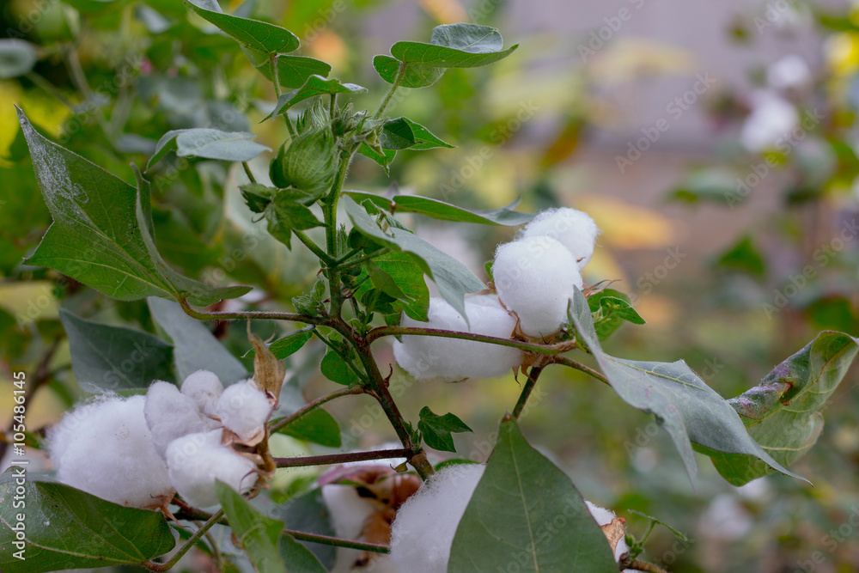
How long is the green leaf @ column 673, row 399, as best you can tell?
[a] 6 centimeters
[b] 11 centimeters
[c] 3 centimeters
[b] 11 centimeters
In this image, is the green cotton bud narrower than 7 centimeters?
[a] No
[b] Yes
[b] Yes
In this picture, how far from the camera is the green cotton bud?
[a] 38 centimeters
[b] 65 centimeters
[a] 38 centimeters
